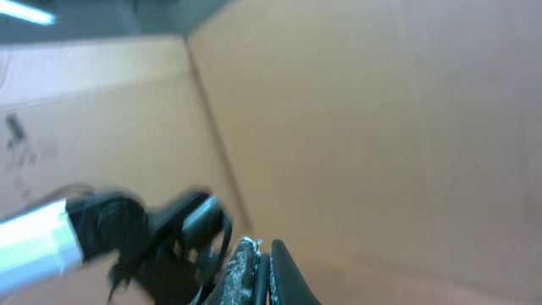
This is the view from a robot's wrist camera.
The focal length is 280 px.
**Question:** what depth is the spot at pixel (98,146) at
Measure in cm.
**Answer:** 77.7 centimeters.

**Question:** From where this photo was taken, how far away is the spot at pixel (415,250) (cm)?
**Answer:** 61.4 centimeters.

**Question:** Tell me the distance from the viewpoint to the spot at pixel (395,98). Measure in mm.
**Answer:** 520 millimeters.

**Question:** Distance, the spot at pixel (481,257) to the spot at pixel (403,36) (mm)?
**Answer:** 443 millimeters.

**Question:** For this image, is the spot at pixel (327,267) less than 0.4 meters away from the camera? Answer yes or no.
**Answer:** No.

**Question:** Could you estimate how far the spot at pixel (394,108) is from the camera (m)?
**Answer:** 0.528 meters.

